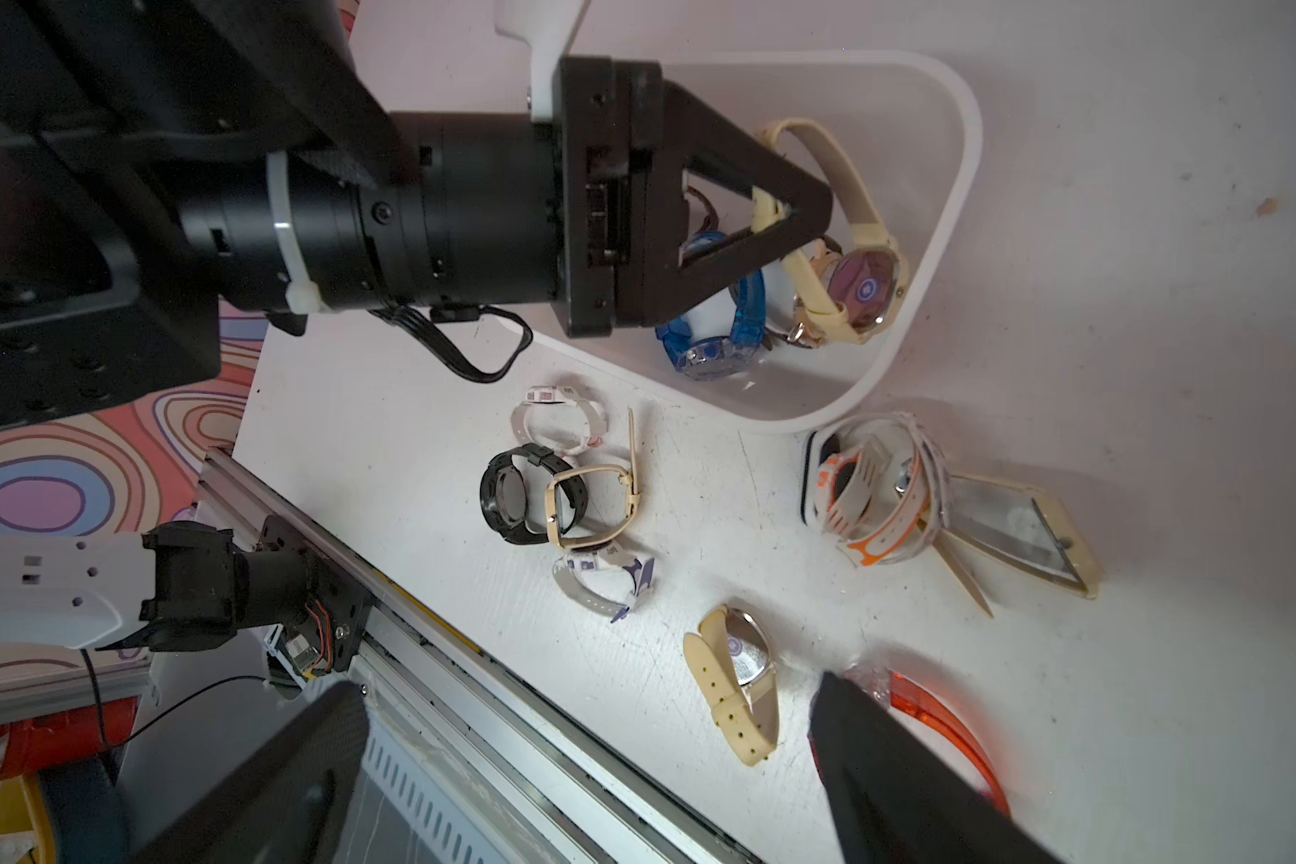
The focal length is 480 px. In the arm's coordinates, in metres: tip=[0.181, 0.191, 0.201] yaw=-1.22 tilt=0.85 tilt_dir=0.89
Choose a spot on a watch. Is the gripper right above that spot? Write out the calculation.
Watch: pixel (862, 283)
Spot straight below the gripper: (790, 613)
Offset right in the image ≈ 0.052 m
Offset up in the image ≈ 0.132 m
Image right, in the arm's axes = (cos(yaw), sin(yaw)) = (cos(-1.22), sin(-1.22)) = (0.344, -0.939)
Image up, in the arm's axes = (-sin(yaw), cos(yaw)) = (0.939, 0.344)
Move = offset right × image right + offset up × image up = 0.052 × (0.344, -0.939) + 0.132 × (0.939, 0.344) = (0.142, -0.003) m
Goal = tip + move = (0.181, 0.191) + (0.142, -0.003) = (0.323, 0.188) m
Distance to move = √(0.142² + (-0.003)²) = 0.142 m
Lined up (within 0.02 m)? 0.142 ≥ 0.02, so no
